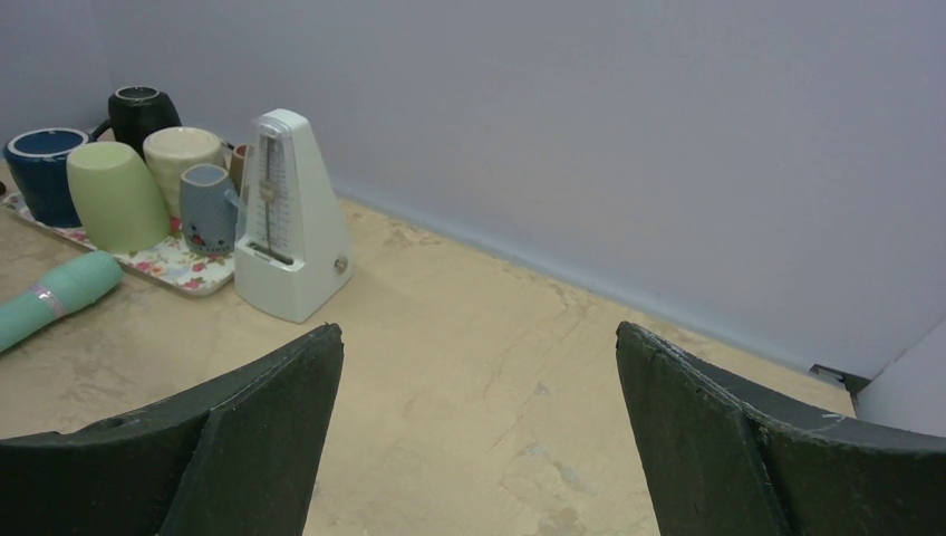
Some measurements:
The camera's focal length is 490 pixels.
the white metronome at (293, 246) L/R = Left.
